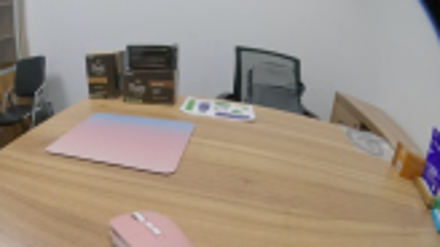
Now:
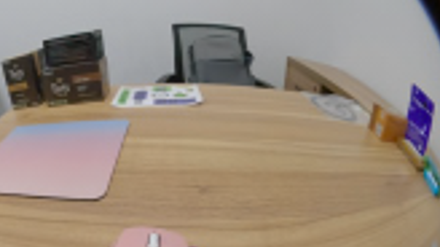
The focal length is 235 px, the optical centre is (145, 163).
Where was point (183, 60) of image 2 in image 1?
[242, 81]
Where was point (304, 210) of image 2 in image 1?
[319, 209]
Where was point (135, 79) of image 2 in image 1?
[199, 92]
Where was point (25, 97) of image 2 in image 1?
[103, 90]
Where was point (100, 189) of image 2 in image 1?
[171, 167]
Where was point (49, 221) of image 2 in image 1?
[129, 183]
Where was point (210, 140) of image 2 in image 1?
[257, 149]
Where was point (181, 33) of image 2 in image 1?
[242, 56]
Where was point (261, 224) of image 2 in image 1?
[285, 210]
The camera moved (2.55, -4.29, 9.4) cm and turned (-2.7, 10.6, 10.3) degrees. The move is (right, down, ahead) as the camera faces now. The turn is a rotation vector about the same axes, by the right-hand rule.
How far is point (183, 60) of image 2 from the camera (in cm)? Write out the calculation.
Same point in image 1: (242, 81)
Lens distortion: too large to triangulate
Estimated depth ≈ 120.2 cm
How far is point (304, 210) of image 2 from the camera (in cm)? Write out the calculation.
Same point in image 1: (319, 209)
Lens distortion: too large to triangulate
Estimated depth ≈ 22.5 cm
